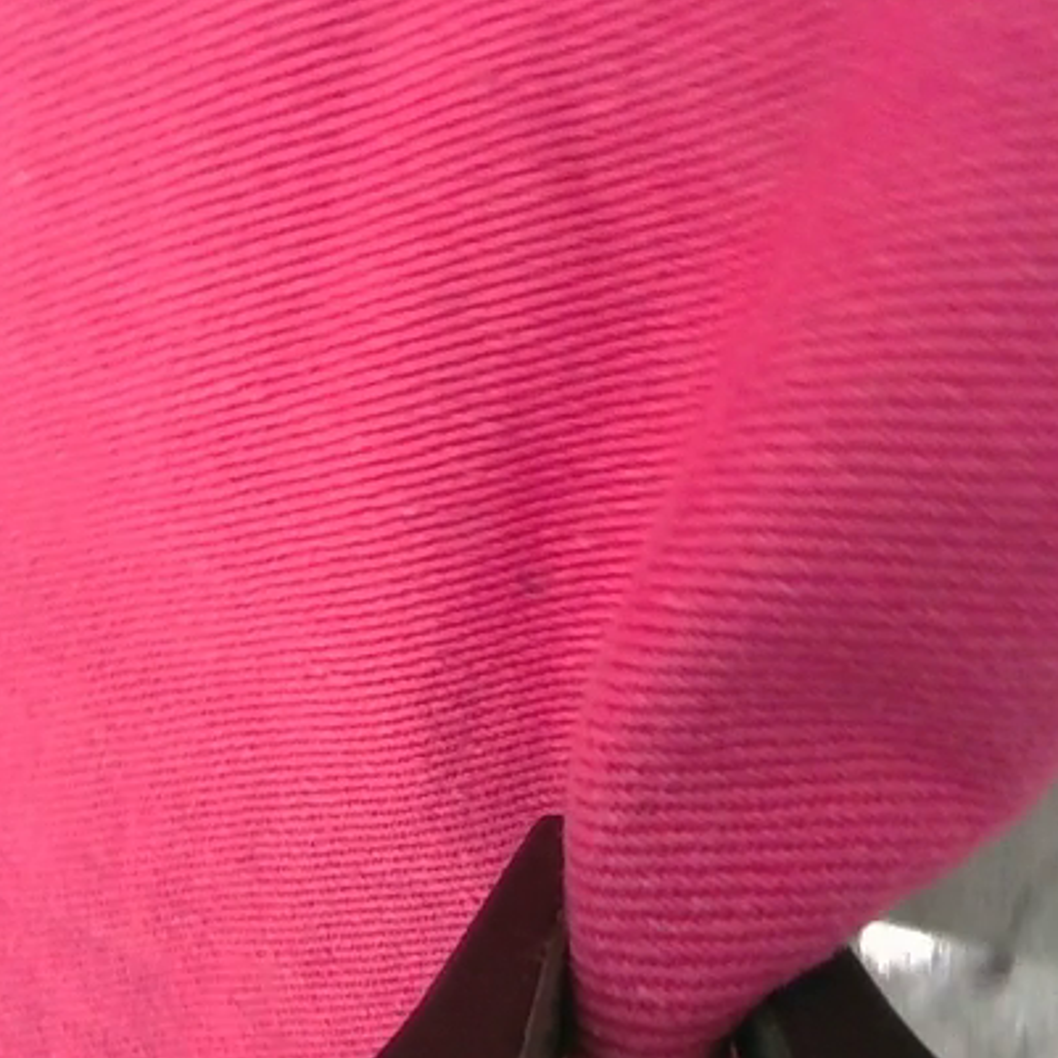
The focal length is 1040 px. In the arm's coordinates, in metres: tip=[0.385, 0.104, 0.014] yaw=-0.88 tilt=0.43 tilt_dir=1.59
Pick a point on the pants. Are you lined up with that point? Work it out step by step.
Pants: at (827, 542)
Going straight down, the gripper lands at: (646, 870)
Gap right in the image ≈ 0.017 m
Gap up in the image ≈ 0.034 m
Image right, in the arm's axes = (cos(yaw), sin(yaw)) = (cos(-0.88), sin(-0.88)) = (0.637, -0.771)
Image up, in the arm's axes = (-sin(yaw), cos(yaw)) = (0.771, 0.637)
Move = gap right × image right + gap up × image up = 0.017 × (0.637, -0.771) + 0.034 × (0.771, 0.637) = (0.037, 0.009) m
Goal = tip + move = (0.385, 0.104) + (0.037, 0.009) = (0.422, 0.113) m
Distance to move = √(0.037² + 0.009²) = 0.038 m
Lined up (within 0.02 m)? 0.038 ≥ 0.02, so no
